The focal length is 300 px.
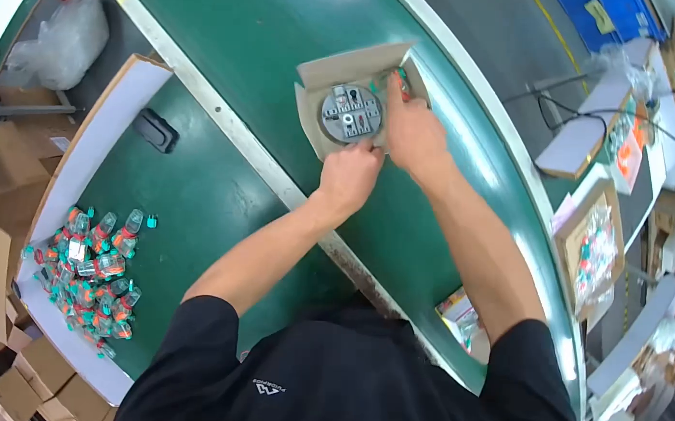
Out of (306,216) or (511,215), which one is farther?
(511,215)

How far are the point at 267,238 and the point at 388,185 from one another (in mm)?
269

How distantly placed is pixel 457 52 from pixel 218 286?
592mm

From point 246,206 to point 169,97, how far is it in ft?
0.895

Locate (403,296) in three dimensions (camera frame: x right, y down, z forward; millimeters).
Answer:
(148, 191, 631)

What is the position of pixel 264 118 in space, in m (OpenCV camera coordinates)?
(-0.132, -0.169, 0.511)

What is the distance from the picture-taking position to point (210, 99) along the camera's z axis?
1.610 ft

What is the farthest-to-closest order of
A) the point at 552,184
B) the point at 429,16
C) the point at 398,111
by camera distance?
the point at 552,184
the point at 429,16
the point at 398,111

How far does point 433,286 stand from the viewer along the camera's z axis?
24.23 inches

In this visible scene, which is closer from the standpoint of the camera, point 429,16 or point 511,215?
point 429,16

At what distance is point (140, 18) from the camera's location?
0.426m

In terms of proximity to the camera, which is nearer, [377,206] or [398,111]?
[398,111]

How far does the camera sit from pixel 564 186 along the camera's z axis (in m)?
0.583

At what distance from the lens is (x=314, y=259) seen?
599 mm

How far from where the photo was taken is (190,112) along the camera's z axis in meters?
0.492

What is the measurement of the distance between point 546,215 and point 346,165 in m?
0.543

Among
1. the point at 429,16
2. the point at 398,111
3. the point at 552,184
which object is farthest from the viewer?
the point at 552,184

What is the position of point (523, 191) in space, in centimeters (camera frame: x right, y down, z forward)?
(43.3, -4.0, 58.6)

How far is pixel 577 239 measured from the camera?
0.621 meters

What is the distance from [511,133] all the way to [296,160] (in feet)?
1.505

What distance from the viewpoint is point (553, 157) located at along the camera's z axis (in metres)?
0.541

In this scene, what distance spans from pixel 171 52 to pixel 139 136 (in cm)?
18.7

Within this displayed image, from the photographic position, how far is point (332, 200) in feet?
1.361
